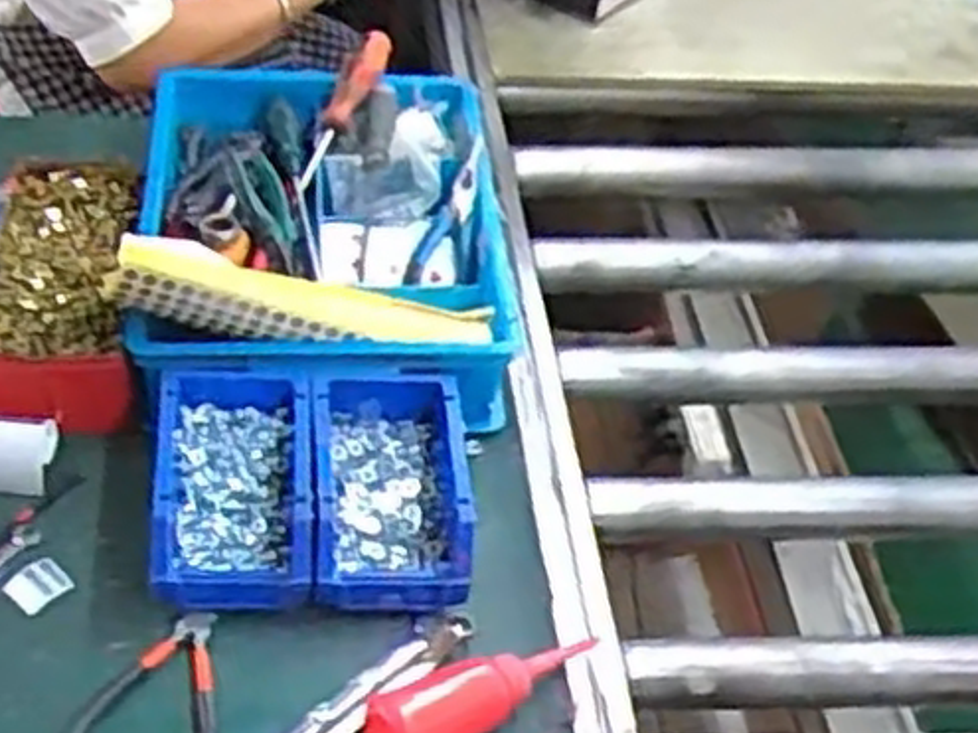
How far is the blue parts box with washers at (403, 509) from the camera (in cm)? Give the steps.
Edges: (397, 373), (396, 614)
Real size ≈ 15.9 cm
Apparent size = √((397 - 396)² + (614 - 373)²) = 241 px
Focal length ≈ 1320 px
Distance = focal length × real size / apparent size = 1320 × 15.9 / 241 = 87.1 cm
